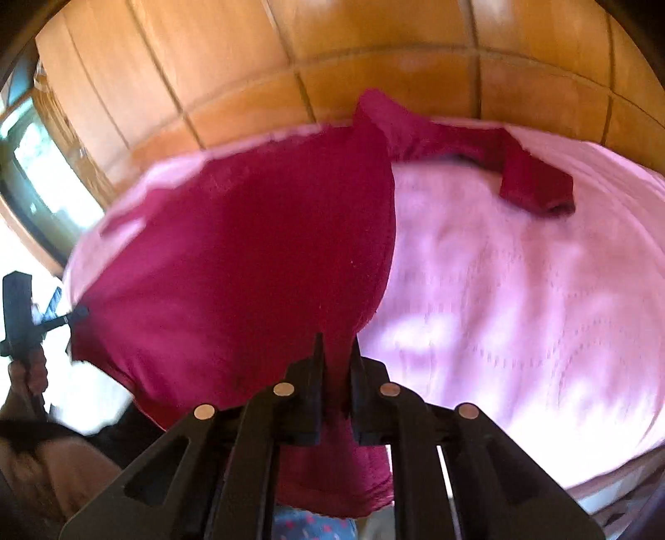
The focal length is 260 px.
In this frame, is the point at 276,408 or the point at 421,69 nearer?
the point at 276,408

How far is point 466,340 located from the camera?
0.529 ft

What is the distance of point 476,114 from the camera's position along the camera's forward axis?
409 mm

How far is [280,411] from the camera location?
0.230 feet

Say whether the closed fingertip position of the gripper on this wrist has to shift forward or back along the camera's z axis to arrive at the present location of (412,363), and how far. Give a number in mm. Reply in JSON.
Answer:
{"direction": "forward", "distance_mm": 35}

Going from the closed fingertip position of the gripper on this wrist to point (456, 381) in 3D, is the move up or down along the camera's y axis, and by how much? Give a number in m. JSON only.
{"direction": "down", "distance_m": 0.034}

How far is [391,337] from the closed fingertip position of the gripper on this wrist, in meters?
0.063

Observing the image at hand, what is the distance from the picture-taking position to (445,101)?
1.368ft

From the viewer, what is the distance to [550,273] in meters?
0.164

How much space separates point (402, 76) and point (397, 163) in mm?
301

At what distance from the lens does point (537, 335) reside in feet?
0.471

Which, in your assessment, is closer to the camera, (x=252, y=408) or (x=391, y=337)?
(x=252, y=408)

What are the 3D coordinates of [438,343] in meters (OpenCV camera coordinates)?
(0.076, 0.047, 0.167)

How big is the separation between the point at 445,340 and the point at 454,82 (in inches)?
20.58

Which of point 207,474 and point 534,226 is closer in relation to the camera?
point 207,474

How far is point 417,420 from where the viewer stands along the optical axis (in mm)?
61

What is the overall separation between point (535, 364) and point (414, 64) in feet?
1.808

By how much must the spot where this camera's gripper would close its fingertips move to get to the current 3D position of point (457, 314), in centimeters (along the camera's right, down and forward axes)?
(9.2, -0.9, 4.5)

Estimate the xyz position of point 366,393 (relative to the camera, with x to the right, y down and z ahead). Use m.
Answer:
(0.011, 0.037, 0.076)

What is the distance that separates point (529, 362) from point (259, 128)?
72.4 cm

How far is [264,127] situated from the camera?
581 millimetres

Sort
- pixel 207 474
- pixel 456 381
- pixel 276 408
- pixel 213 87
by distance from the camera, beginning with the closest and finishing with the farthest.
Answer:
pixel 207 474, pixel 276 408, pixel 456 381, pixel 213 87

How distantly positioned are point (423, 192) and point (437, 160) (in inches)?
2.94

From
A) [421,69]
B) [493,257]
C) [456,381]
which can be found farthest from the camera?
[421,69]

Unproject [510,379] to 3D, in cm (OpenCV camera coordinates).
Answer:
(12.5, 7.1, 13.7)

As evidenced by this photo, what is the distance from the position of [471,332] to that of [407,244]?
96 millimetres

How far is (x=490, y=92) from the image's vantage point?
13.90 inches
